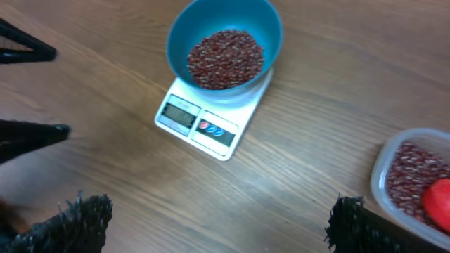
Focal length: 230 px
The left/right displacement of the scale seen at (211,126) relative to the tool tip is 0.021 metres to the left.
Seen from the wrist camera, the orange-red scoop seen at (439,204) is offset from the fingertips by 0.258 metres to the right.
The remaining forward travel before the fingers are even with the scale seen at (211,126) is 0.275 metres.
In the gripper's forward direction, the gap from the tips to the orange-red scoop seen at (439,204) measures 0.138 metres.
